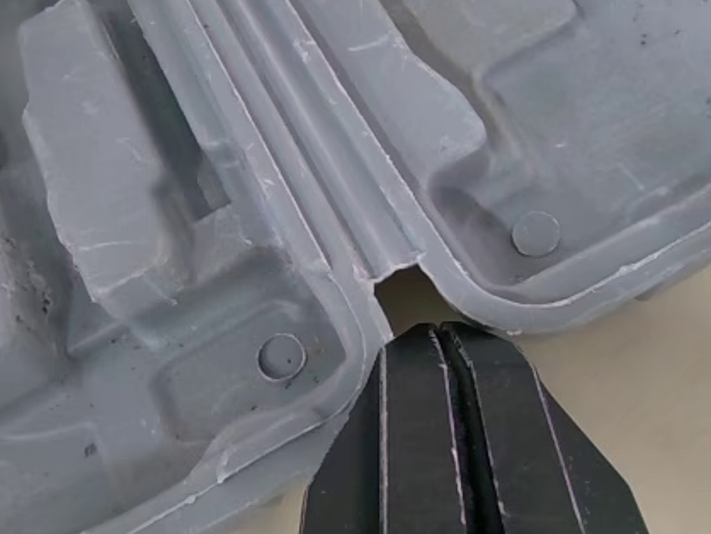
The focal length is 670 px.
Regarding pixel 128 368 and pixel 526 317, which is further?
pixel 128 368

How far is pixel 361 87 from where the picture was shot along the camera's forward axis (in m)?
0.105

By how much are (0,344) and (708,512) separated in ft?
0.358

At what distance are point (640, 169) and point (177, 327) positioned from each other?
79 mm

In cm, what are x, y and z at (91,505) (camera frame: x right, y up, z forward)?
(-4.2, -3.8, 10.6)

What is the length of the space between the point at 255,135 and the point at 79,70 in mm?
40

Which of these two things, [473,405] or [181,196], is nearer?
[473,405]

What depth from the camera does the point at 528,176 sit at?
0.355 feet

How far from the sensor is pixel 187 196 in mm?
115

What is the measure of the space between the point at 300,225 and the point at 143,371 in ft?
0.130

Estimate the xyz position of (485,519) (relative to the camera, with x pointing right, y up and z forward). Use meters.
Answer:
(0.012, -0.023, 0.059)

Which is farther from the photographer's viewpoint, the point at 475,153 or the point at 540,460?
the point at 475,153

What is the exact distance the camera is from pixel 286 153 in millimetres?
101

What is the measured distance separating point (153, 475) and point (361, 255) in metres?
0.049

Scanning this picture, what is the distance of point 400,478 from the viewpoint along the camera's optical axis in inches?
2.43

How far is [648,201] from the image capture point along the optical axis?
0.338 feet

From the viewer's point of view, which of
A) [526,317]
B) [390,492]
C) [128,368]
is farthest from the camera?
[128,368]

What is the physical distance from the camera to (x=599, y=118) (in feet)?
0.362

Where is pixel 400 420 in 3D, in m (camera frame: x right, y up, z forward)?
(0.005, -0.017, 0.071)

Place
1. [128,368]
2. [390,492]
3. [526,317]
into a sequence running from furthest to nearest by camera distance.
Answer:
[128,368] → [526,317] → [390,492]

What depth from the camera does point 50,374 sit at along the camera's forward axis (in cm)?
11.0

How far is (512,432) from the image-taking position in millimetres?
66
